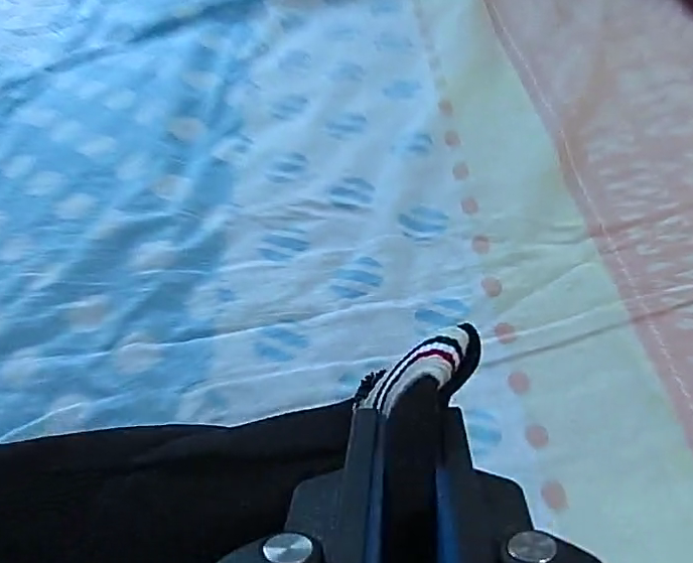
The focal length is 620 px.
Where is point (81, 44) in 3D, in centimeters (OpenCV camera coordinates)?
(-33.6, -29.0, 68.2)

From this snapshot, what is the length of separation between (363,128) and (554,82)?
0.151 metres

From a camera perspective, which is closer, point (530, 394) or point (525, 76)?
point (530, 394)

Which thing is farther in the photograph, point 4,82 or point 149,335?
point 4,82

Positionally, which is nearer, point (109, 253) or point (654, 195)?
point (654, 195)

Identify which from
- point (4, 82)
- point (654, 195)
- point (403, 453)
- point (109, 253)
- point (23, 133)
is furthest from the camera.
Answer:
point (4, 82)

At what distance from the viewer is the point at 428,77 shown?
0.469m

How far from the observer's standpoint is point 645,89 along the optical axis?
40.8 centimetres

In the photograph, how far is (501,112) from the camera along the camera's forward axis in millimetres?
425

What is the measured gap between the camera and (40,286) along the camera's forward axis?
0.407m

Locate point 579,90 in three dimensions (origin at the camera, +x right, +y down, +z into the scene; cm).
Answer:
(17.3, -14.3, 42.4)

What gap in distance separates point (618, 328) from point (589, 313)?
0.060 ft

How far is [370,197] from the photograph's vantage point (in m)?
0.398

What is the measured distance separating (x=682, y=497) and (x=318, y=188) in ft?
0.964

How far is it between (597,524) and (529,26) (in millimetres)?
418

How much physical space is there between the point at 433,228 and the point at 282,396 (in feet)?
0.446

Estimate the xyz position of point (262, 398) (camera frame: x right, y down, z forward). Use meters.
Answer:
(-0.045, 0.061, 0.320)

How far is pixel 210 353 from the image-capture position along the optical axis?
1.140ft

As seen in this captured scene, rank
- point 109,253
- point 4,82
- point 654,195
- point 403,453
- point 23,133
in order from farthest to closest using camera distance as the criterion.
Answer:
1. point 4,82
2. point 23,133
3. point 109,253
4. point 654,195
5. point 403,453

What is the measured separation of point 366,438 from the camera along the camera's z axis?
0.355ft

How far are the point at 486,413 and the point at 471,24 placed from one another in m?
0.368

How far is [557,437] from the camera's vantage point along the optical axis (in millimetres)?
263

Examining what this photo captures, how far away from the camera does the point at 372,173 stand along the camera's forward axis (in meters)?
0.412
